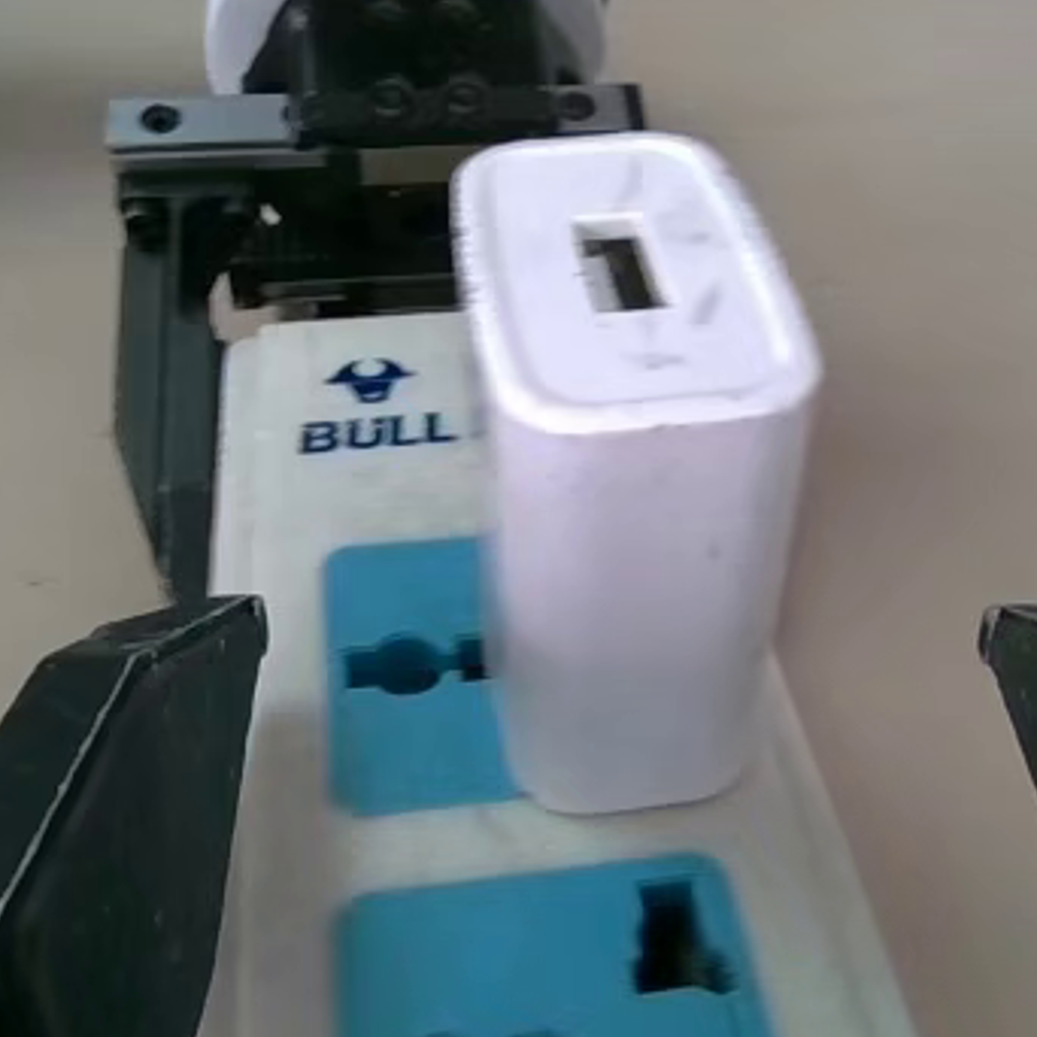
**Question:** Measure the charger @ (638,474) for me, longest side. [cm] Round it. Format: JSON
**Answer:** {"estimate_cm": 6}

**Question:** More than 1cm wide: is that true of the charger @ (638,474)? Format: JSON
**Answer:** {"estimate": true}

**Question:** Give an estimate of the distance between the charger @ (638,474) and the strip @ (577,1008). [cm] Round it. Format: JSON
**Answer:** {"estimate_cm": 5}

